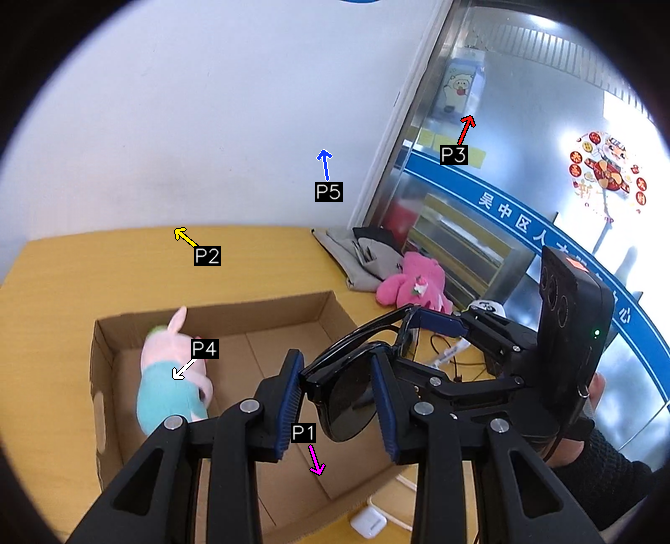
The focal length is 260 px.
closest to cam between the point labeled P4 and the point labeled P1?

The point labeled P4 is the nearer one.

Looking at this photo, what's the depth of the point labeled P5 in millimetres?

It's about 803mm away.

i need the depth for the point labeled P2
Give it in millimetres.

It's 657mm away.

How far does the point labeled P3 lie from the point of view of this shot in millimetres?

Approximately 701mm.

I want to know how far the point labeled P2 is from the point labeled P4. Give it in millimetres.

~589mm

